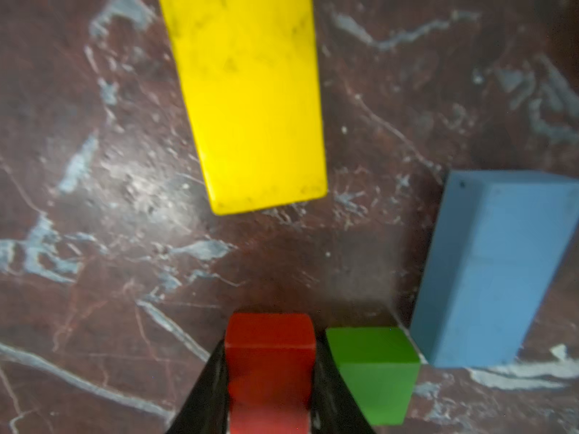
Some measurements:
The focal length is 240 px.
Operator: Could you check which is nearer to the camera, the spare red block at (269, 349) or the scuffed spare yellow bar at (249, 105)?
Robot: the scuffed spare yellow bar
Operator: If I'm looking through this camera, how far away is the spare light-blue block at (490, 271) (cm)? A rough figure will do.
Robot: 8cm
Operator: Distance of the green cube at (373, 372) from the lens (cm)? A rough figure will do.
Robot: 9cm
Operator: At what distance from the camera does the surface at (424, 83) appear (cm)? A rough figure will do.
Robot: 7cm
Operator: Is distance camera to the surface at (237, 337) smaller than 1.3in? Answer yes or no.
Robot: no
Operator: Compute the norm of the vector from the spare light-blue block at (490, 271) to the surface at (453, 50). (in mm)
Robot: 58mm
